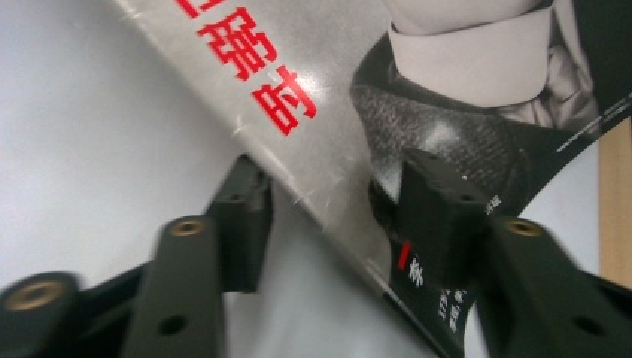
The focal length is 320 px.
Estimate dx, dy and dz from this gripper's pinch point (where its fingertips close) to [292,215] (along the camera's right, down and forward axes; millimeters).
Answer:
(-19, 7, 9)

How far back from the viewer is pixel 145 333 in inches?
1.68

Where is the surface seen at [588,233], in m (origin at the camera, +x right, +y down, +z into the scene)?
(0.131, 0.026, 0.153)

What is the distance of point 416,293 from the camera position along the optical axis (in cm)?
9.8

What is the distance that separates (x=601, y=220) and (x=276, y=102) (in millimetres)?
172

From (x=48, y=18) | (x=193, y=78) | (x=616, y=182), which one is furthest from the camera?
(x=616, y=182)

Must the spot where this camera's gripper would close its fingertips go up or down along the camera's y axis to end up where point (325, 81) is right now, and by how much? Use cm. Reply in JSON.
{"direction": "up", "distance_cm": 3.9}

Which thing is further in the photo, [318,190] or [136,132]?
[136,132]

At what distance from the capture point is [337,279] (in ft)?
0.383

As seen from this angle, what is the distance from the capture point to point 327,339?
108 millimetres

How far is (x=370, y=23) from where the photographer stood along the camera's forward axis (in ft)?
0.410

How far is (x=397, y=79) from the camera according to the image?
0.127 metres

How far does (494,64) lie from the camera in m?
0.144

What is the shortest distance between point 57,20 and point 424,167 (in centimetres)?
16.1

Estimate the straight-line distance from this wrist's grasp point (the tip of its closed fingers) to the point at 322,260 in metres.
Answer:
0.025

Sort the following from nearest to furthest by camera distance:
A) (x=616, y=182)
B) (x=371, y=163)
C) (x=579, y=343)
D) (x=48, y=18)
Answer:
1. (x=579, y=343)
2. (x=371, y=163)
3. (x=48, y=18)
4. (x=616, y=182)

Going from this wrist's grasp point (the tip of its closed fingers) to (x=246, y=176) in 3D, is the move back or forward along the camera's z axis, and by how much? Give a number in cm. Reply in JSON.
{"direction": "back", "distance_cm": 2.8}

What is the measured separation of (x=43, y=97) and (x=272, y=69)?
0.092 m

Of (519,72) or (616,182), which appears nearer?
(519,72)

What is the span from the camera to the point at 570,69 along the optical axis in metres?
0.154

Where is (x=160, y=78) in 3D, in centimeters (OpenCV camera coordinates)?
(-6.5, -4.2, 13.6)

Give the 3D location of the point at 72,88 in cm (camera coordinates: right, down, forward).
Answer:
(-9.4, -3.5, 12.5)

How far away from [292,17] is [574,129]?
0.144 metres

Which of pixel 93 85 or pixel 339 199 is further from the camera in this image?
pixel 93 85

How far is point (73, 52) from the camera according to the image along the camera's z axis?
0.431 ft

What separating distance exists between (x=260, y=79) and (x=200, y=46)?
18mm

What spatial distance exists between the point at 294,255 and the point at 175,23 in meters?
0.082
